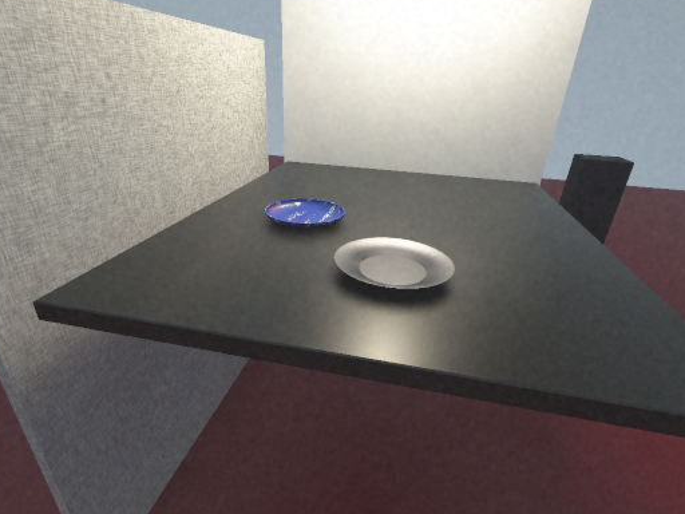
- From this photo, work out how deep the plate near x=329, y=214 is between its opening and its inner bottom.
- 1.6 centimeters
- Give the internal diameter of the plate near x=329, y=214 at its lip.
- 16.1 centimeters
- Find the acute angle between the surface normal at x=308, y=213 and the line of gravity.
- 1 deg
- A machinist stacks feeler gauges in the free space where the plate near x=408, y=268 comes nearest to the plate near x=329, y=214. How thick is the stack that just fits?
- 10.5 centimeters
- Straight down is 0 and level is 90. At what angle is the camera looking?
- 65 deg
